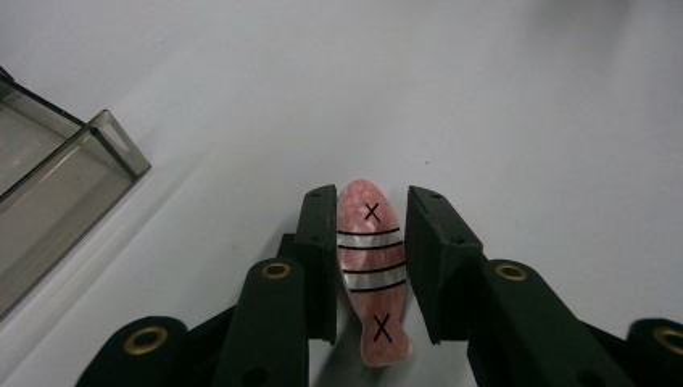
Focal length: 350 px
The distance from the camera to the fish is 9 centimetres.
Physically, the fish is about 5 centimetres in length.
